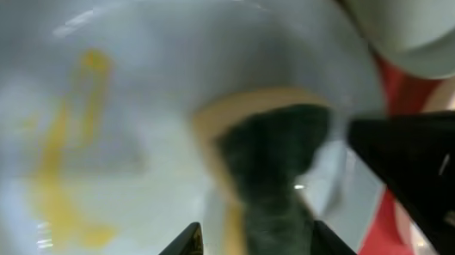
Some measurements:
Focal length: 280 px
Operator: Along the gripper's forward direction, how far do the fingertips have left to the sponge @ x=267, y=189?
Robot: 0.016 metres
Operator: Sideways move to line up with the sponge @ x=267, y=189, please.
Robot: 0.004 metres right
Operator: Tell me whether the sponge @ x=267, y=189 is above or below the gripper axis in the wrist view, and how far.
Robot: 0.008 metres up
